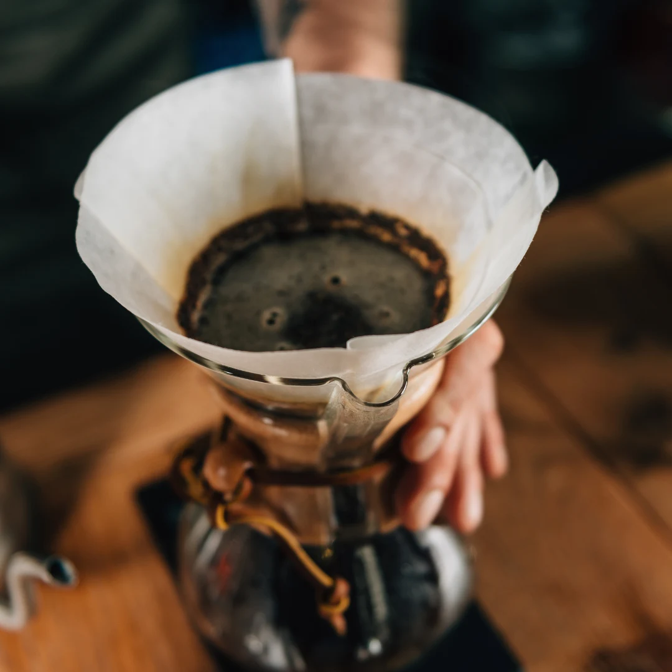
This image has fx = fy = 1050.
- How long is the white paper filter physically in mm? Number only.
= 155
